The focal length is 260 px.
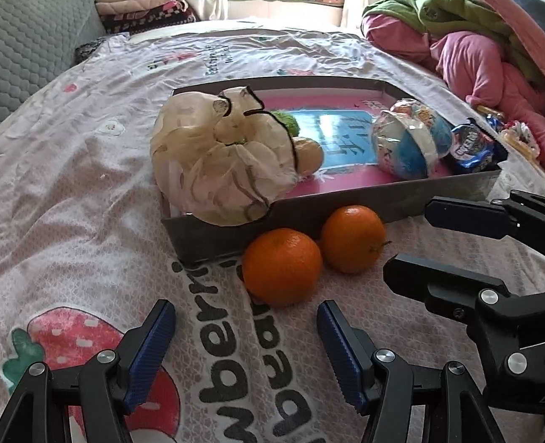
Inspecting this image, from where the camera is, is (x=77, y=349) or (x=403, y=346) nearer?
(x=77, y=349)

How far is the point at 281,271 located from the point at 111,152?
0.660ft

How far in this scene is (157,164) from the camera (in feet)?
0.414

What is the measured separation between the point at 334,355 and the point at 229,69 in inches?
17.93

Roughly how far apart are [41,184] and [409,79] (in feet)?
2.230

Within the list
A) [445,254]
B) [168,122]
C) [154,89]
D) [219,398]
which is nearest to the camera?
[219,398]

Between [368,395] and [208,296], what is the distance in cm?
9.1

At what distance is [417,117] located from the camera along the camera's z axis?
0.644 ft

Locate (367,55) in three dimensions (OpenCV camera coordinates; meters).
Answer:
(0.263, -0.444, 0.558)

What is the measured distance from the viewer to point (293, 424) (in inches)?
3.46

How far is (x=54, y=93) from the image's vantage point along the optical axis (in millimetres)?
362

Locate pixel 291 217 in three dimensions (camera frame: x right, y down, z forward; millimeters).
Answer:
(10, -2, 138)

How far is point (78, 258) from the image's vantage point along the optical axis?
133mm

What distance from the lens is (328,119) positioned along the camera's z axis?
0.267m

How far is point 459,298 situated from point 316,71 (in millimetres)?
466

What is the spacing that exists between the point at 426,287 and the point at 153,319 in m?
0.111

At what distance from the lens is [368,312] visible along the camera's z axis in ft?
0.407

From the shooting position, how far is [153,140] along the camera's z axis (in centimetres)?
12.6

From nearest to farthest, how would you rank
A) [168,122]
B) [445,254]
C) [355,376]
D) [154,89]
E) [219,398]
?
1. [355,376]
2. [219,398]
3. [168,122]
4. [445,254]
5. [154,89]

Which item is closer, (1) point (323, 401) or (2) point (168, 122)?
(1) point (323, 401)

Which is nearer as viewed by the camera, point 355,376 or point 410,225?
point 355,376

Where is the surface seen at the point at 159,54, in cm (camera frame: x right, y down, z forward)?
(-26.2, -41.4, 49.1)

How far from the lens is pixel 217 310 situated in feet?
0.395
